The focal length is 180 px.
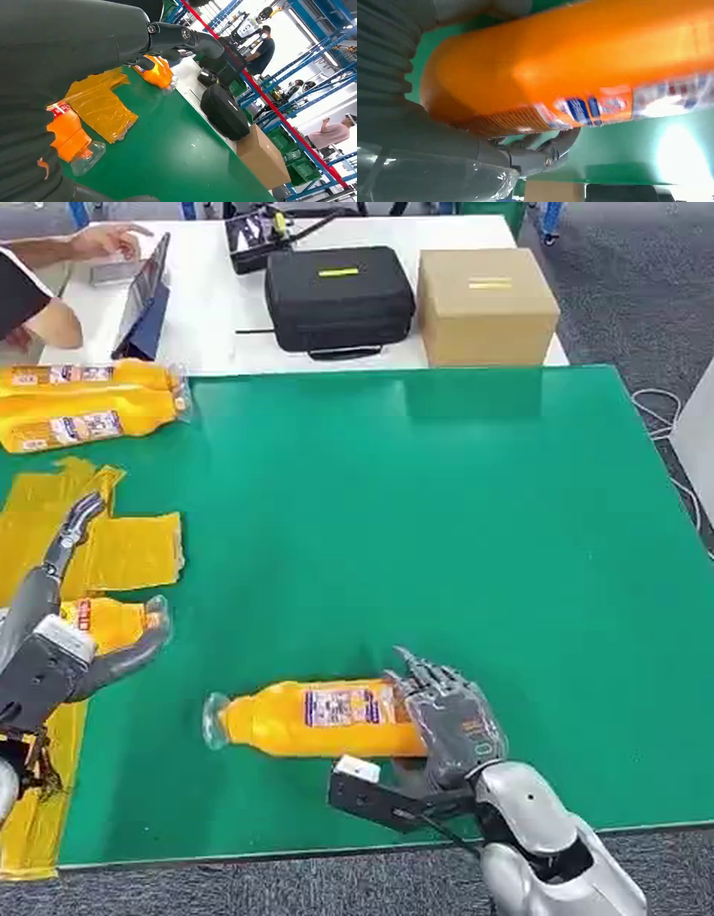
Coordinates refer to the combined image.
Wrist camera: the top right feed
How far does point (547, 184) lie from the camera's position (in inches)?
28.58

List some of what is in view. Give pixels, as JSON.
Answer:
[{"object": "bottle", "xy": [575, 62]}]

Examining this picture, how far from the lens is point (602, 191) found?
695 mm

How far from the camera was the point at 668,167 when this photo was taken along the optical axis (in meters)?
0.340

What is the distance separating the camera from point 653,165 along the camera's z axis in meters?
0.334
